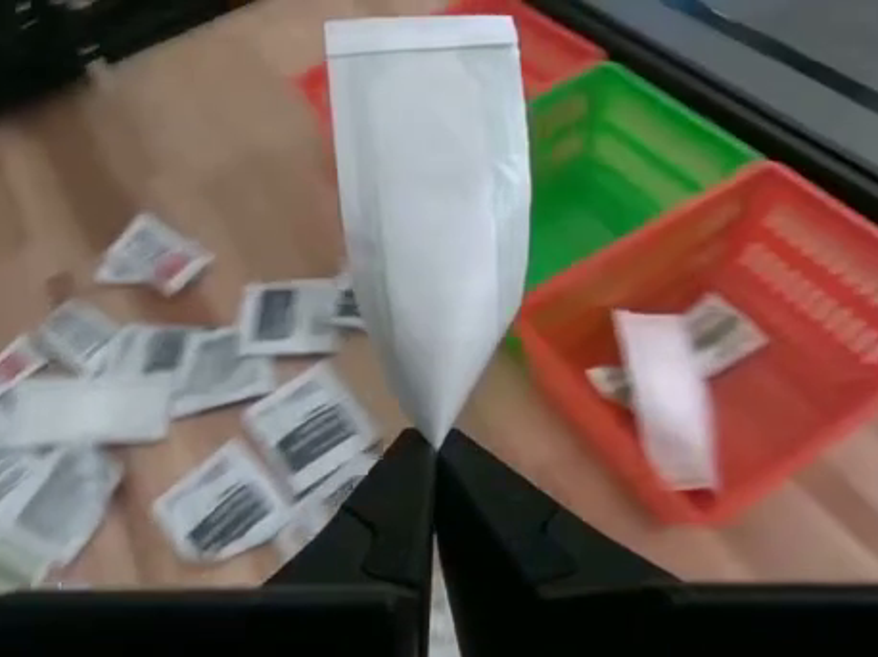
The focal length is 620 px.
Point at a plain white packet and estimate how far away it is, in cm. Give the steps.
Location: (426, 69)
Edge pixels: (348, 237), (527, 219)
Apparent span = √((527 − 348)² + (237 − 219)²) = 180 px
Physical span ≈ 3.2 cm
Depth = focal length × physical span / apparent span = 620 × 3.2 / 180 = 11.0 cm
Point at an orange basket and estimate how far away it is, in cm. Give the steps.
Location: (863, 315)
Edge pixels: (666, 215), (833, 441)
Apparent span = √((833 − 666)² + (441 − 215)²) = 281 px
Physical span ≈ 11.3 cm
Depth = focal length × physical span / apparent span = 620 × 11.3 / 281 = 24.9 cm
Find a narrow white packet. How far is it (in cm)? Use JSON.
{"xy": [671, 405], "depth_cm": 26.6}
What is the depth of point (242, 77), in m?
0.49
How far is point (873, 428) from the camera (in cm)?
27.1
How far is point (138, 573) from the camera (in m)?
0.28
